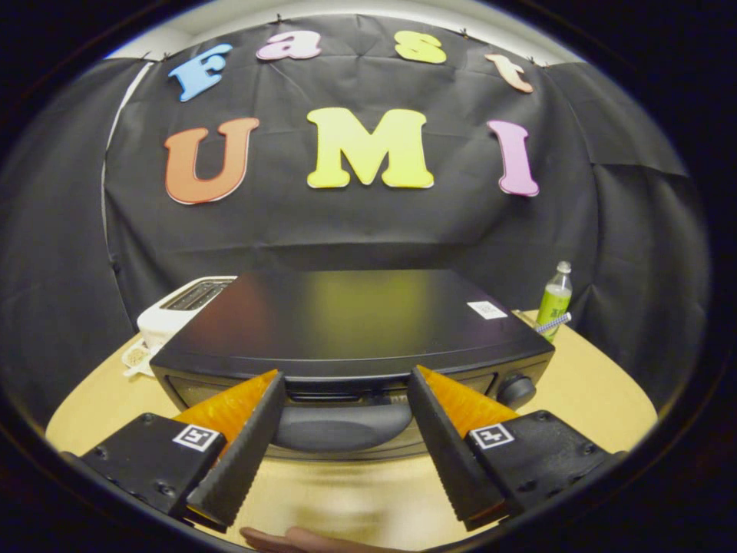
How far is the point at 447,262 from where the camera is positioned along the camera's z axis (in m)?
0.643

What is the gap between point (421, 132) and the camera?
1.899ft

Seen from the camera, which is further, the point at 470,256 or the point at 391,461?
the point at 470,256

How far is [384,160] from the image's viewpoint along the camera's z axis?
58.4 centimetres

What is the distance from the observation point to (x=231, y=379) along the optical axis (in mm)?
123

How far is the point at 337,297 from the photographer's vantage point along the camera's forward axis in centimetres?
24.0

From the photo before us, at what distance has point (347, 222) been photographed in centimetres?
59.9

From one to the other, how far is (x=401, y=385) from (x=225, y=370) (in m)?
0.110

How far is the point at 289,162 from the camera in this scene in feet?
1.815

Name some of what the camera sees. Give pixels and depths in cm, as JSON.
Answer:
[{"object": "glossy black toaster oven", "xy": [348, 322], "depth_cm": 19.3}, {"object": "curved dark handle", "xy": [342, 426], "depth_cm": 10.6}]

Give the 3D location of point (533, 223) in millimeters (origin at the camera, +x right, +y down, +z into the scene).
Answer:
(509, -189, 638)

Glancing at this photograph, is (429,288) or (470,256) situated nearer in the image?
(429,288)

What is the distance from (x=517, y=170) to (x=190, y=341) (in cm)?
84.6

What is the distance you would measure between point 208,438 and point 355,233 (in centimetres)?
58.1

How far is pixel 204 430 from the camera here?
0.058 metres

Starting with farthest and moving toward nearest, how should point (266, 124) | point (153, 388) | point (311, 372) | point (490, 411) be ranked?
point (266, 124) → point (153, 388) → point (311, 372) → point (490, 411)

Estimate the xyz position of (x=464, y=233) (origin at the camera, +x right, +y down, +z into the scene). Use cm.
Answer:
(25.5, -13.0, 62.7)

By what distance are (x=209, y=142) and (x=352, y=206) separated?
1.543ft
